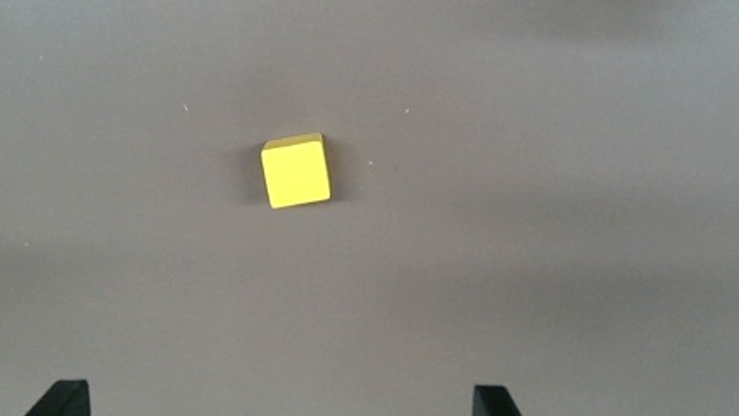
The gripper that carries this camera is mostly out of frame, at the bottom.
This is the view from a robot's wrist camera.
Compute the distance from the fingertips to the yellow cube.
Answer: 37.0 centimeters.
